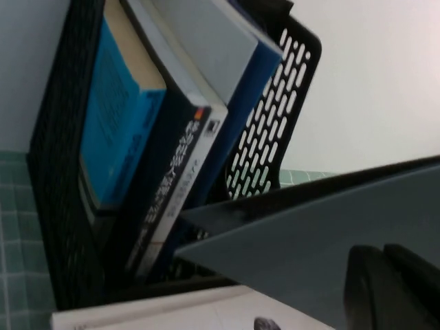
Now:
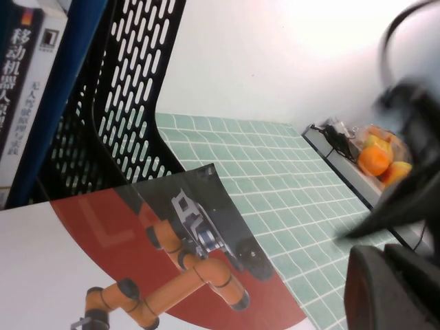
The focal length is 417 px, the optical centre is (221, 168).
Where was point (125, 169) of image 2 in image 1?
hidden
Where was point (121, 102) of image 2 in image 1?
[247, 162]
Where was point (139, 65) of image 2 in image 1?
[265, 130]
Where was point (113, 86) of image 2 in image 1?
[240, 148]
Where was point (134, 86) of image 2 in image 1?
[260, 148]
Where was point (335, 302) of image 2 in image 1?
out of view
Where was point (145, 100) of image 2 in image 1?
[270, 161]
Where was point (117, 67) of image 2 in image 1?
[244, 131]
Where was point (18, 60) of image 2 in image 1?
[187, 144]
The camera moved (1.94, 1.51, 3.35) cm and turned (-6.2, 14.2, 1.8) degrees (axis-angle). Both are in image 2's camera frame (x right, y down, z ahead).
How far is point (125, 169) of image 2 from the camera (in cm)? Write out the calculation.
Match in image 1: hidden, so can't triangulate
Estimated depth ≈ 54.9 cm
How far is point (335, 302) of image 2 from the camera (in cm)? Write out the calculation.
Match in image 1: out of view, so can't triangulate
Estimated depth ≈ 68.5 cm
